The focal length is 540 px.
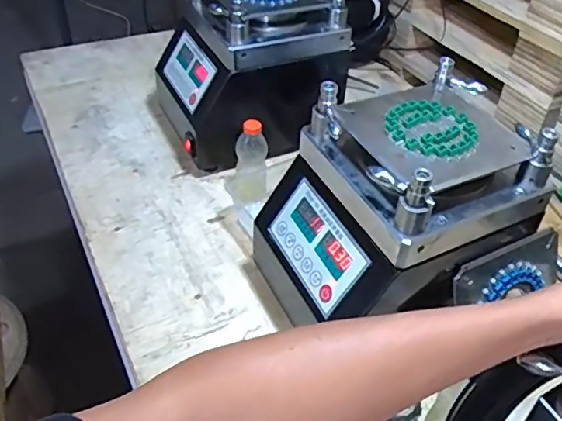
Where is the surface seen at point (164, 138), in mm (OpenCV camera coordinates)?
(-216, -137, 1037)

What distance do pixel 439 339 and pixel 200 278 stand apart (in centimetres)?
50.8

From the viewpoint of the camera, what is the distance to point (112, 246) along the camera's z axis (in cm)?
83.7

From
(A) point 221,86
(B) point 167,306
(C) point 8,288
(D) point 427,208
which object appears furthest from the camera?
(C) point 8,288

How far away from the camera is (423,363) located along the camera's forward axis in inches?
12.66

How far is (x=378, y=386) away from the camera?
12.45 inches

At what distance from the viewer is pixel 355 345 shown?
31.9 cm

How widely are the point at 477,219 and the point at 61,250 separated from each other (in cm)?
149.4

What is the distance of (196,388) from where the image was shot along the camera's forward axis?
0.30 m

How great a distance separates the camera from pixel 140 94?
3.771 ft

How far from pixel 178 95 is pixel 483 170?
55.9 centimetres

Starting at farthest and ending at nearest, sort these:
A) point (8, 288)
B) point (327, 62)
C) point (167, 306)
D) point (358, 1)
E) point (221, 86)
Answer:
point (8, 288), point (358, 1), point (327, 62), point (221, 86), point (167, 306)

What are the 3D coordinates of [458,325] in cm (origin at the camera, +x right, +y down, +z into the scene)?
(11.0, 7.1, 33.2)

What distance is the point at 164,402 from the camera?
0.945 feet

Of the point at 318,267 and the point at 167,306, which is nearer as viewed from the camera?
the point at 318,267

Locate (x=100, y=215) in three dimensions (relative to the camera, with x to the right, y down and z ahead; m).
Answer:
(-0.282, 0.007, 0.885)

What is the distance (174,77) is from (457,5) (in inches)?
30.85

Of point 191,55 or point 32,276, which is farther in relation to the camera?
point 32,276

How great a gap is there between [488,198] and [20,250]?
5.362 feet

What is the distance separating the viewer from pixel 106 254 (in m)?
0.83

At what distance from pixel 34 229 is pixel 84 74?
0.84m

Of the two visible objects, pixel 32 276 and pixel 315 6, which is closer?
pixel 315 6

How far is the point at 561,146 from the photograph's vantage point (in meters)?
1.01
